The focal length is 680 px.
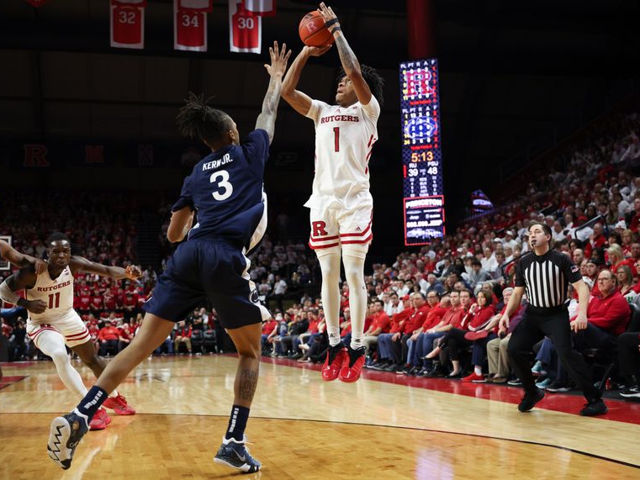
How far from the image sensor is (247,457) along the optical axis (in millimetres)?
3743

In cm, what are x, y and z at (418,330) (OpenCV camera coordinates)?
(164, 152, 1137)

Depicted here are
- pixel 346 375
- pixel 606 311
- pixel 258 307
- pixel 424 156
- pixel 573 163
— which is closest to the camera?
pixel 258 307

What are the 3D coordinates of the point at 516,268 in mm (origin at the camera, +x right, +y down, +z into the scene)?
(1846, 268, 6399)

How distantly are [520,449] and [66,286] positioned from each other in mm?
4270

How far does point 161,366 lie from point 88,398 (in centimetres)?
1170

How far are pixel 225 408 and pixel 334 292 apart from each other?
2.30 meters

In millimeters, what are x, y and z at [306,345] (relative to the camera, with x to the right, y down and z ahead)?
(-315, 2462, 15944)

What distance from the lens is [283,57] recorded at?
14.9 feet

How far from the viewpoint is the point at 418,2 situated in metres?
19.2

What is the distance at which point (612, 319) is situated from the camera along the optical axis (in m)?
7.16

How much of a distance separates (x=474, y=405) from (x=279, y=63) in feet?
12.8

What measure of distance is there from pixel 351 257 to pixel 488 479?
79.0 inches

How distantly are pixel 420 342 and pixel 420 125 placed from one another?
774 cm

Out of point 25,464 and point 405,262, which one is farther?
point 405,262

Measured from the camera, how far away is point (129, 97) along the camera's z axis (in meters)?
26.2

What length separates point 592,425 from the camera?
205 inches

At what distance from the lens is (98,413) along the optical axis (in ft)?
18.7

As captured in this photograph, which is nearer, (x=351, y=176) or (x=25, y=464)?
(x=25, y=464)

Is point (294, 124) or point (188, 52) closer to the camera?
point (188, 52)

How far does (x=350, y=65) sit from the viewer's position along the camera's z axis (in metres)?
4.76

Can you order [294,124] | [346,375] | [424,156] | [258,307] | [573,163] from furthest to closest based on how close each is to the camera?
[294,124] > [573,163] > [424,156] > [346,375] > [258,307]

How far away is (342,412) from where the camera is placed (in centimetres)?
620
